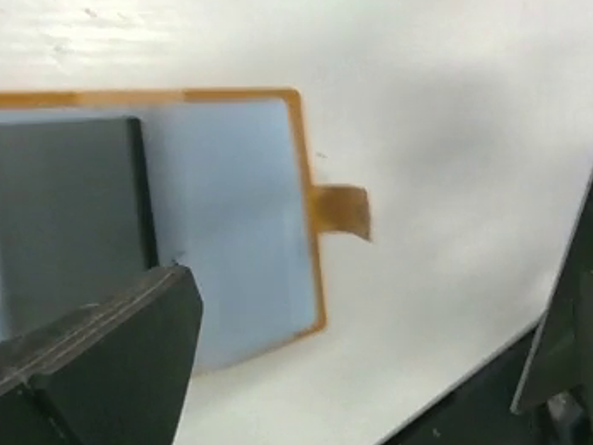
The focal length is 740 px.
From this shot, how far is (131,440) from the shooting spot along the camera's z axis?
12.3 centimetres

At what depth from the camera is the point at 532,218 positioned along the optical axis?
0.488 meters

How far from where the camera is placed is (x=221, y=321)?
278 mm

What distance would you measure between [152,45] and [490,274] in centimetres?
26.2

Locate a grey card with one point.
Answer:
[63,216]

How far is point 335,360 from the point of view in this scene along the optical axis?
0.338 metres

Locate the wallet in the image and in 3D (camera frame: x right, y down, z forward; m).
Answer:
(230,216), at (-0.023, -0.002, 0.282)

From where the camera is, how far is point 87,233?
0.783 ft

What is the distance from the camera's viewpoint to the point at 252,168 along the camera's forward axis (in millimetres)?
290

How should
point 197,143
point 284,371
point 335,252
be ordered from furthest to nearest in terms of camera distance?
point 335,252 > point 284,371 > point 197,143

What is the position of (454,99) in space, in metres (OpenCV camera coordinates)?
(0.092, -0.071, 0.416)

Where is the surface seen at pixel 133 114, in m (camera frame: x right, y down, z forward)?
(-0.052, -0.036, 0.252)

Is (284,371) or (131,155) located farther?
(284,371)

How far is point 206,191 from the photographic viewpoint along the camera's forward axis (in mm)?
274

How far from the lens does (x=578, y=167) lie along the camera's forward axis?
1.809ft

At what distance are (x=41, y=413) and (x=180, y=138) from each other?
0.179 meters

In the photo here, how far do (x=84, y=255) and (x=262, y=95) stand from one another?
10.3 cm

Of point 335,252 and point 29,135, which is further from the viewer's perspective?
point 335,252

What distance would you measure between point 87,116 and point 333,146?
12.7cm
